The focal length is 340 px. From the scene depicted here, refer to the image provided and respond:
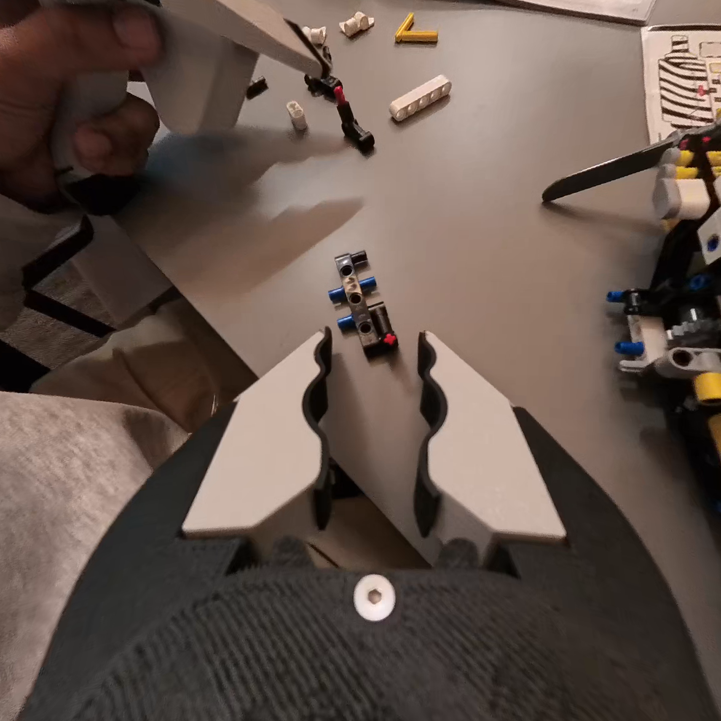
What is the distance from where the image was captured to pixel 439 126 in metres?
0.196

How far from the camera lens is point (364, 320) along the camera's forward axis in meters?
0.156

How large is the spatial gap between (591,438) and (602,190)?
0.125m

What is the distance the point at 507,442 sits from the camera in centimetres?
7.9

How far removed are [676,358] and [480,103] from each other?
0.591 feet

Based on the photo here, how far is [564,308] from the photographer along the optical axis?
14.9 cm

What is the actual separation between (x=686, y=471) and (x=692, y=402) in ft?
0.102

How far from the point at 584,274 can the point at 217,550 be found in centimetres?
17.5

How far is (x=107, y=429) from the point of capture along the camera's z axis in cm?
16.9

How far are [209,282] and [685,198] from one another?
0.679ft

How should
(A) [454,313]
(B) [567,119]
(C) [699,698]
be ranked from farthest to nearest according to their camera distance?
1. (B) [567,119]
2. (A) [454,313]
3. (C) [699,698]

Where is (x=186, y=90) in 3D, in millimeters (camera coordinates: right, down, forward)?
(-79, -123, 160)

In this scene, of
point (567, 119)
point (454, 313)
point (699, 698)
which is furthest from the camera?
point (567, 119)

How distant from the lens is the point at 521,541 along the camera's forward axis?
6.0 centimetres

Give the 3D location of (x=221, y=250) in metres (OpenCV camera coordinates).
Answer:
(-0.076, -0.061, 0.193)

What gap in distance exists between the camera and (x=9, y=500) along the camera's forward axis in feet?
0.417

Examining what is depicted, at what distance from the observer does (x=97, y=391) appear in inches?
10.63

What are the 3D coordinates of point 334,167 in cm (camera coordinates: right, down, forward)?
(-1.4, -11.2, 19.9)

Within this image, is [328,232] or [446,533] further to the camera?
[328,232]

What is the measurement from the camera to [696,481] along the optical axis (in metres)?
0.119

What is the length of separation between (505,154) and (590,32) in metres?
0.108

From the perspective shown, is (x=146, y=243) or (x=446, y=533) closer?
(x=446, y=533)

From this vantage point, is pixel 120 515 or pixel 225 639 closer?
pixel 225 639
